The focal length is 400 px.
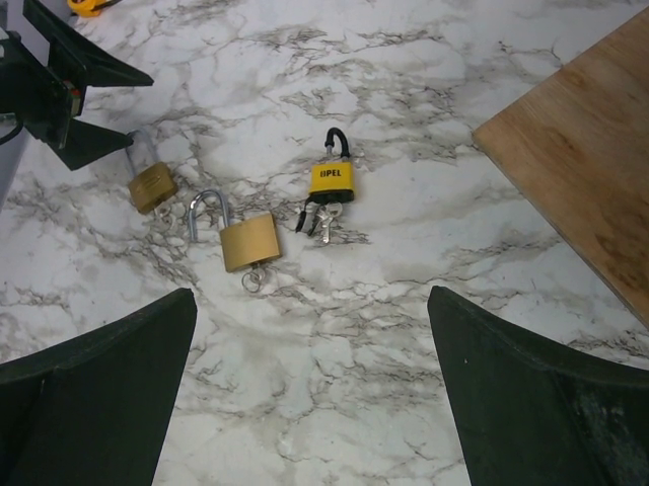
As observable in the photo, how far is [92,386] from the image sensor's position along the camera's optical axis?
0.086 m

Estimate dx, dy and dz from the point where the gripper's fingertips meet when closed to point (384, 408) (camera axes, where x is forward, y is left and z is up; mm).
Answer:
(229, -61, -136)

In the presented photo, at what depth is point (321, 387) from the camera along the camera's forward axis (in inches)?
15.68

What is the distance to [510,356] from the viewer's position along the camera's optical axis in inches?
3.32

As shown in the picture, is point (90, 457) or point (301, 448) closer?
point (90, 457)

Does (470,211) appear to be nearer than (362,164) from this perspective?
Yes

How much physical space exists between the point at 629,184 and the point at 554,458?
1.239ft

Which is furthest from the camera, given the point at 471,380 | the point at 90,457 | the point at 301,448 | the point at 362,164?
the point at 362,164

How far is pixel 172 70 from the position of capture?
1.818ft

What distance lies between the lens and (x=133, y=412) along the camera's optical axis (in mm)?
103

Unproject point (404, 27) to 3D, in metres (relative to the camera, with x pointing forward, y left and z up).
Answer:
(0.470, -0.091, 0.259)

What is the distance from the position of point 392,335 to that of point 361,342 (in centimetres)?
3.2

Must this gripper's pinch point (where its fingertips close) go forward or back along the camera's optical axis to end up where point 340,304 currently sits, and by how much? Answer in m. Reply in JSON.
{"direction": "forward", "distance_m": 0.264}

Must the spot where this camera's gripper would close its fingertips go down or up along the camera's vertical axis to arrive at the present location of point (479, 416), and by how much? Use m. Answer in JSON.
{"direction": "down", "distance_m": 0.025}

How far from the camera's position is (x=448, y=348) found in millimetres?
128

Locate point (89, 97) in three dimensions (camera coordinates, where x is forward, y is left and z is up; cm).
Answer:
(58.7, 35.4, 22.0)

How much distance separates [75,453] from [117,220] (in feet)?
1.631

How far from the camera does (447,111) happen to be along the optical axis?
1.412 ft

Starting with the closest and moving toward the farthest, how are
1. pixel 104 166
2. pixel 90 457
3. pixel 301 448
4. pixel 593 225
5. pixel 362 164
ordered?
pixel 90 457
pixel 593 225
pixel 301 448
pixel 362 164
pixel 104 166

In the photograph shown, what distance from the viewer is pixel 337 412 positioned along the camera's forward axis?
389 millimetres

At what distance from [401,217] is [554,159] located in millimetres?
154

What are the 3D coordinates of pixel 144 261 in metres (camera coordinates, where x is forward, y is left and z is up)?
(0.491, 0.226, -0.021)

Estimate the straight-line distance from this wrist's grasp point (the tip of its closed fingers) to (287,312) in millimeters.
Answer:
284

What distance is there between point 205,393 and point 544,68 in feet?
1.639

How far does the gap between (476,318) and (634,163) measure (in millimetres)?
357

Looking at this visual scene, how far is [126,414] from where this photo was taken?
0.328 feet

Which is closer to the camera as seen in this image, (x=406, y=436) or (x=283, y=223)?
(x=406, y=436)
